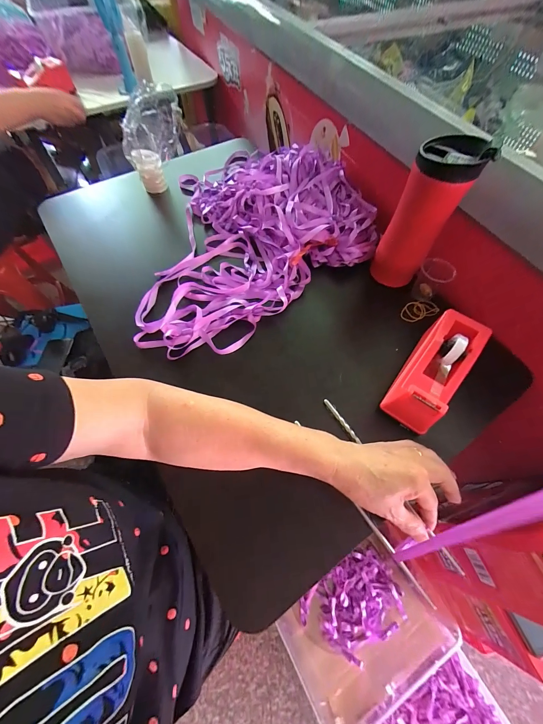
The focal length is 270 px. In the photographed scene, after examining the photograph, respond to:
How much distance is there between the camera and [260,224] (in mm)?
487

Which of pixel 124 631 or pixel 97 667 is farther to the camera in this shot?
pixel 124 631

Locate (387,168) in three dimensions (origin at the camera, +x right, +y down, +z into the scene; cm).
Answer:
(27.0, -45.1, 63.5)

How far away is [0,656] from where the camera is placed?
0.162m

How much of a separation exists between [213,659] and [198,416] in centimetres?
36.6

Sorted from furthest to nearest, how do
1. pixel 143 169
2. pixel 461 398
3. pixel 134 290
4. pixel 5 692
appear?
pixel 134 290, pixel 461 398, pixel 143 169, pixel 5 692

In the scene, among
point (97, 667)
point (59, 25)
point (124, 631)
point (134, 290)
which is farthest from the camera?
point (59, 25)

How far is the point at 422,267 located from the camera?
423mm

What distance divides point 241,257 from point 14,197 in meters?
1.105

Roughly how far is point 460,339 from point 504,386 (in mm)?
365

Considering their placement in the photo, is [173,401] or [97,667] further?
[173,401]

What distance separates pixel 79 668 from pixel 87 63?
66.89 inches

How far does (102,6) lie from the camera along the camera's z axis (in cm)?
86.5

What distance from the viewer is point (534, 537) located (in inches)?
11.70

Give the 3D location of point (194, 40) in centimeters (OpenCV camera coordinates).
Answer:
(-31.9, -133.0, 112.8)

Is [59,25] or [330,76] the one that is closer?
[330,76]

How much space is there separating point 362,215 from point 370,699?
0.984m

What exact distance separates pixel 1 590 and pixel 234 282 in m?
0.416

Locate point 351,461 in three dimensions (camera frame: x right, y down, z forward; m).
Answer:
(0.081, 0.101, 0.275)

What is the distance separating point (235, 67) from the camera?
0.878 meters

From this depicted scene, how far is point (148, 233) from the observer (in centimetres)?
62.4

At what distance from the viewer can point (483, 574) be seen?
388 millimetres

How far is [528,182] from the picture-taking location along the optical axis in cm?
33.7
